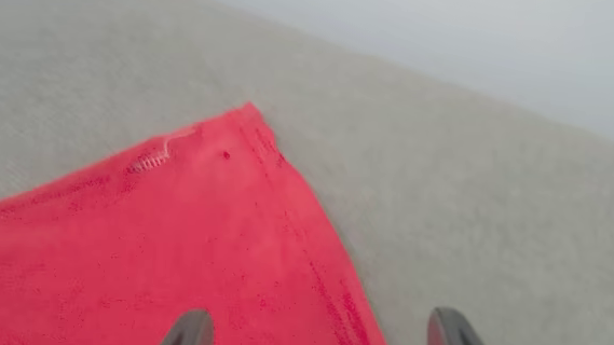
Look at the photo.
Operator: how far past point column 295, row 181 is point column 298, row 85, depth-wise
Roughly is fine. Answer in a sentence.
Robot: That's about 2 in.
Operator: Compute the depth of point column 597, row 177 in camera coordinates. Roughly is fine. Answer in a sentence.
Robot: I'd say 11 in.
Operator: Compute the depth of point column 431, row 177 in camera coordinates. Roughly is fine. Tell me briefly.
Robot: 11 in from the camera.
